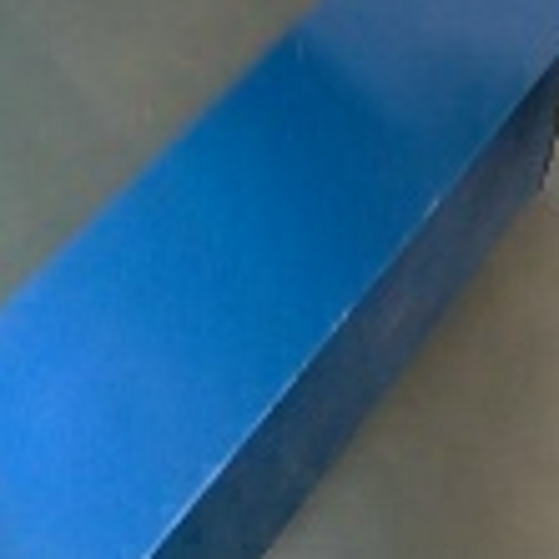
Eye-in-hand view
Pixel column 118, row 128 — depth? 0.177 m
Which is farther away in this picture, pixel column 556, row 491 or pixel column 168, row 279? Pixel column 556, row 491
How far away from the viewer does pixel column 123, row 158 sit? 0.174 m
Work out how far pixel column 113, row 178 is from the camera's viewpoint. 0.172 m
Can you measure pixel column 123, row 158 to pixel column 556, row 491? 0.101 m
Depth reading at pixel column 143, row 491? 0.106 m
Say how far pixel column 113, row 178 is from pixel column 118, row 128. 0.010 m
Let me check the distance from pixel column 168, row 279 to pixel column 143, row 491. 0.024 m
